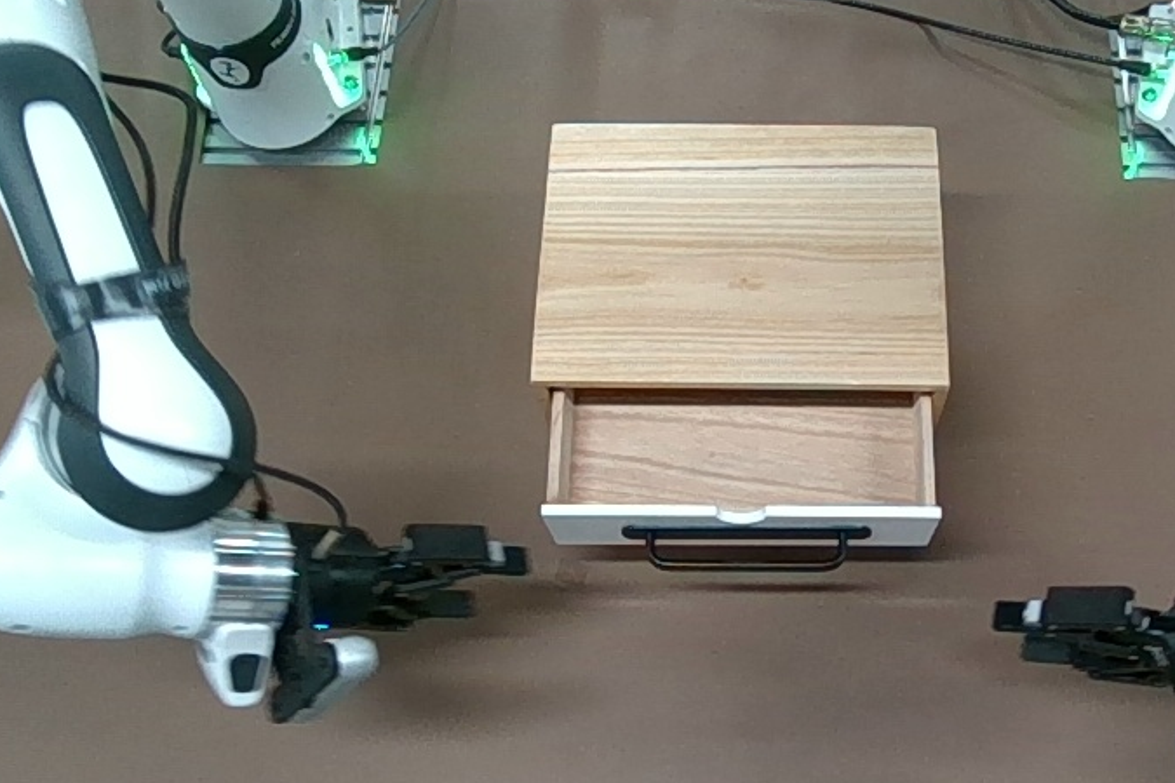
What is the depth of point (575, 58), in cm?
130.4
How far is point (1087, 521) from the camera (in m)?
1.124
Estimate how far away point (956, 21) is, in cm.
132.0
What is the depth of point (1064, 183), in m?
1.253
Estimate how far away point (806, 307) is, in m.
0.961
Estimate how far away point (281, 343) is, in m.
1.194
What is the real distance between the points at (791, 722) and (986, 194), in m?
0.622
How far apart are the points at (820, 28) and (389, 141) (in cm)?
50.9
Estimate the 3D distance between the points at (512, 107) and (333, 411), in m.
0.414
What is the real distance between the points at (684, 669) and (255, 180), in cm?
73.6
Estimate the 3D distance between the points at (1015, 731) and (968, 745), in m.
0.047
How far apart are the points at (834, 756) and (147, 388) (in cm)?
66.5
